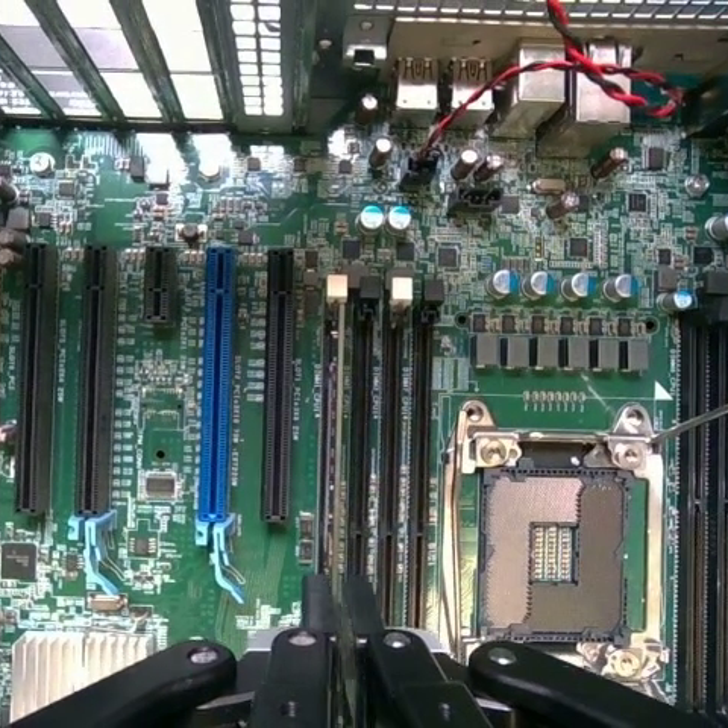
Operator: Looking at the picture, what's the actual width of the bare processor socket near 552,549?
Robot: Somewhere near 1.9 inches.
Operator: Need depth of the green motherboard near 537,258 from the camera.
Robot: That's 8.2 inches.
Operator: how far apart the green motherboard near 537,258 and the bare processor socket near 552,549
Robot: It comes to 4.0 inches.
